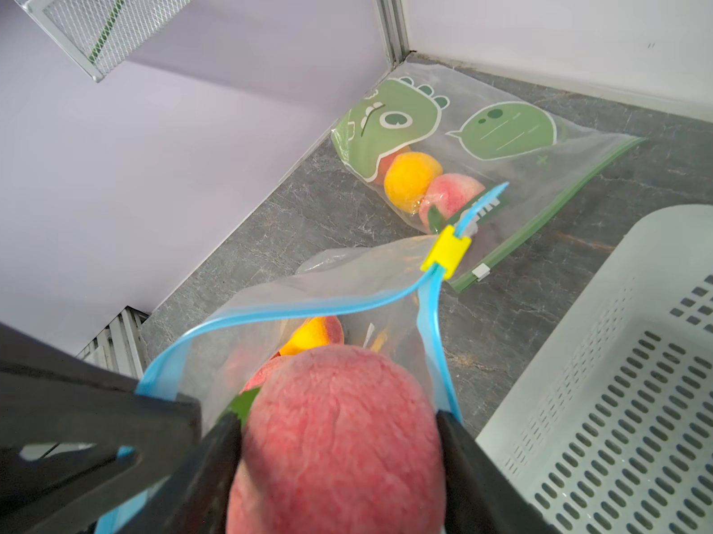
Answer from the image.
[request] In which direction and by how much should the end effector translate sideways to align with the white perforated basket near [622, 433]?
A. right: 230mm
B. left: 230mm
[reply] A.
[request] Is the white perforated basket near [622, 433] still farther away than 200mm along the line the tool tip is pointing?
A. Yes
B. No
[reply] B.
[request] Self-check: in my camera frame, up or down to aim at the white perforated basket near [622, 433]?
A. up
B. down
[reply] B.
